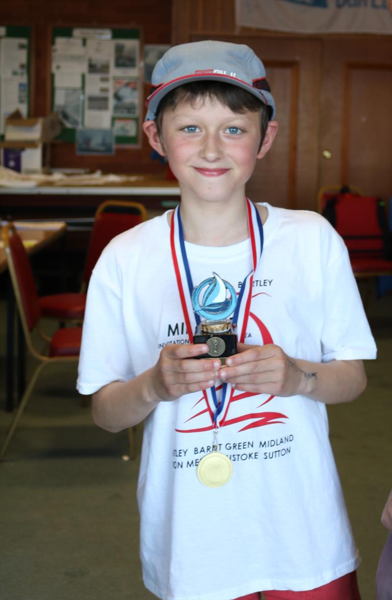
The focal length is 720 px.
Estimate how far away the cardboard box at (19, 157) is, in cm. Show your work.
Edges: (1, 161), (42, 158)
Real span ≈ 35.1 cm
Apparent span = √((42 - 1)² + (161 - 158)²) = 41 px
Distance = focal length × real span / apparent span = 720 × 35.1 / 41 = 616.4 cm
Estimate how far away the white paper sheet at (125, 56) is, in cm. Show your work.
Edges: (126, 40), (126, 76)
Real span ≈ 34.6 cm
Apparent span = 76 - 40 = 36 px
Distance = focal length × real span / apparent span = 720 × 34.6 / 36 = 692.0 cm
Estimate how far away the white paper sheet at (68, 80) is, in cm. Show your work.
Edges: (53, 78), (81, 80)
Real span ≈ 27.0 cm
Apparent span = √((81 - 53)² + (80 - 78)²) = 28 px
Distance = focal length × real span / apparent span = 720 × 27.0 / 28 = 694.3 cm
